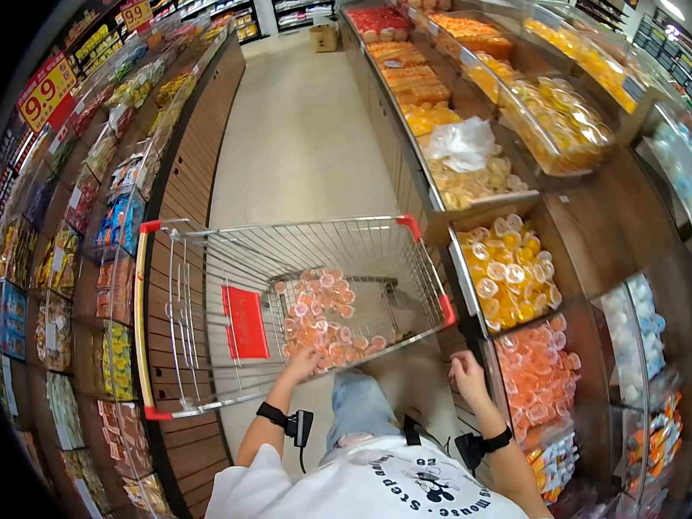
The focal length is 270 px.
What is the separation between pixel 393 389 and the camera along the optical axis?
128.9 cm

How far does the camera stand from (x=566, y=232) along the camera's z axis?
523 mm

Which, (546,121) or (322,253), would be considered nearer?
(546,121)

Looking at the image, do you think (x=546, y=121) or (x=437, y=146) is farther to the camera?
(x=437, y=146)

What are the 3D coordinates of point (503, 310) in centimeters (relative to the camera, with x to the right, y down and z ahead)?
(38.6, 13.0, 57.0)

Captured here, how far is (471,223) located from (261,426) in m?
0.713

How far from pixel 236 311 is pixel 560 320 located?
37.48 inches

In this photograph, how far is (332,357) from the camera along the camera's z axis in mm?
867

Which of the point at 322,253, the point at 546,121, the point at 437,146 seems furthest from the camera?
the point at 322,253

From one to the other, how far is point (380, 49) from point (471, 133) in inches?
34.42

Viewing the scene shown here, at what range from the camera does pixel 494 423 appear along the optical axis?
33.4cm

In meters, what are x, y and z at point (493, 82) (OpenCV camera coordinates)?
(0.429, -0.540, 0.582)

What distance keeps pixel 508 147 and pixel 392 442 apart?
2.857 ft

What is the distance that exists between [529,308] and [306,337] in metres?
0.717

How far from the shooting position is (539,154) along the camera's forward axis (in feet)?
1.683

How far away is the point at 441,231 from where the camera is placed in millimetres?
654

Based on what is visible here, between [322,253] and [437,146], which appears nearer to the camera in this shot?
[437,146]

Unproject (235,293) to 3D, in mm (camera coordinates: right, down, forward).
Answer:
(-346, 105, 774)

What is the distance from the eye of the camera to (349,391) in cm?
83.8

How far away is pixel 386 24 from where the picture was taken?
1059mm

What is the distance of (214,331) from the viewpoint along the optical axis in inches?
55.77

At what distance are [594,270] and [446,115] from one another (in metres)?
0.801

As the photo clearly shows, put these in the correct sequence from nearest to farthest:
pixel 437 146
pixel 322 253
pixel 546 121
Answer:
pixel 546 121 < pixel 437 146 < pixel 322 253
